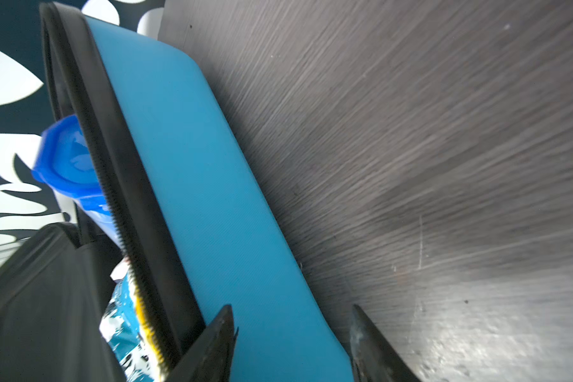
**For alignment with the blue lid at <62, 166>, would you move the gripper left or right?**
That's left.

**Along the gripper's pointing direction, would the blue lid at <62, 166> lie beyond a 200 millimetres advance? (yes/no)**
no

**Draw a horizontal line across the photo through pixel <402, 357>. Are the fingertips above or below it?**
In the photo, the fingertips are above pixel <402, 357>.

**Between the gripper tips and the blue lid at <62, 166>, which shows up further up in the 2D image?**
The blue lid at <62, 166> is further up in the 2D image.

